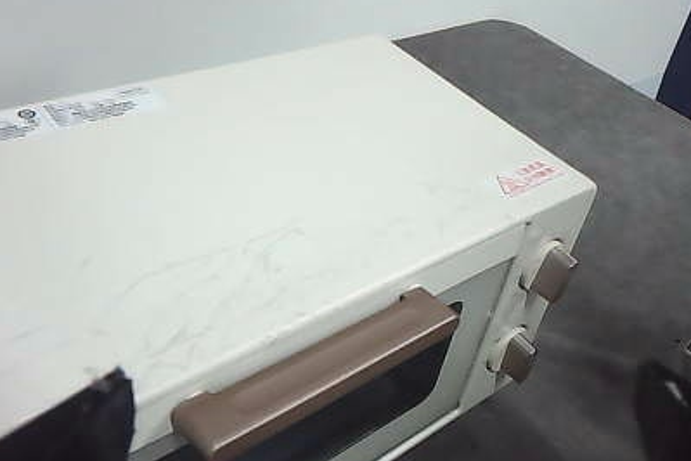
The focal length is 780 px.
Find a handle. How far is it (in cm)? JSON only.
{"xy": [226, 423], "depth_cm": 29.9}
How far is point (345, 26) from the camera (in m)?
0.954
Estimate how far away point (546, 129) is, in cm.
94.1
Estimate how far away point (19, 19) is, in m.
0.677
